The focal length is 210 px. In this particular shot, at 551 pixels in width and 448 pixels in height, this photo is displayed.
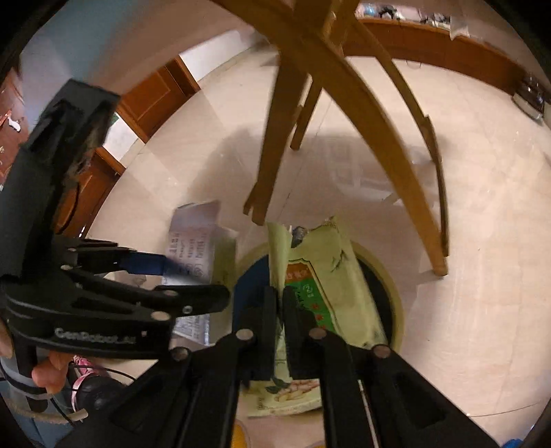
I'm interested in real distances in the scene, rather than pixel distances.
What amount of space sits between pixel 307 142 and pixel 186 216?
668 millimetres

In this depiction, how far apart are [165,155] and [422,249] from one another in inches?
54.11

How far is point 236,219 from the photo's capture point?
0.651 meters

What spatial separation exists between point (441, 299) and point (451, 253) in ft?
0.395

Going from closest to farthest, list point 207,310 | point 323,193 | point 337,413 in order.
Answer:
1. point 337,413
2. point 207,310
3. point 323,193

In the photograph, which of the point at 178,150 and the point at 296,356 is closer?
the point at 296,356

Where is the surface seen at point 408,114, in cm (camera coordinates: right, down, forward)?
(55.1, -51.0, 63.9)

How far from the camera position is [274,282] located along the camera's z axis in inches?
4.84

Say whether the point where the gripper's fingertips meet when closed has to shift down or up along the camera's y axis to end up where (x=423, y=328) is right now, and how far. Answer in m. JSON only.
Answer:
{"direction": "down", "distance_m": 0.160}

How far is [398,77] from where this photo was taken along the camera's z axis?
335mm

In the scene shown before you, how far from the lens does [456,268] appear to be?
0.365 m

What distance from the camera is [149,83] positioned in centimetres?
137.7

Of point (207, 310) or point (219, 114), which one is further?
point (219, 114)

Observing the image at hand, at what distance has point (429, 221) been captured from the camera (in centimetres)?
24.3

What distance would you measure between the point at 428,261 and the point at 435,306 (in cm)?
11.0

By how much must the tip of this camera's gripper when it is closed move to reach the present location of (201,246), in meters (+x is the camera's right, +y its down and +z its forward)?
(-0.059, -0.029, 0.025)

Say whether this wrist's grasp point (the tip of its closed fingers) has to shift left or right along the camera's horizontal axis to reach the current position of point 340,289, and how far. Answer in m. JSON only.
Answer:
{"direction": "right", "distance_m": 0.041}

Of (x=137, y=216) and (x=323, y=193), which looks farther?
(x=137, y=216)

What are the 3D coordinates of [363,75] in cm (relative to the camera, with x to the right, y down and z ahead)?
(51.9, -96.4, 89.8)

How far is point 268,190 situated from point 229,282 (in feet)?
0.843

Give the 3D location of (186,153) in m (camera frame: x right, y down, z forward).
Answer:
(-0.490, -0.458, 1.008)

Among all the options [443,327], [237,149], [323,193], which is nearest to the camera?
[443,327]

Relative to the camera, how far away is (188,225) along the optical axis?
16.7 centimetres

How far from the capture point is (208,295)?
130 mm

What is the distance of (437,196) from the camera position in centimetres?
46.3

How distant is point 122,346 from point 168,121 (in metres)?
2.043

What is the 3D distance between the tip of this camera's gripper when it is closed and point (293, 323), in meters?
0.042
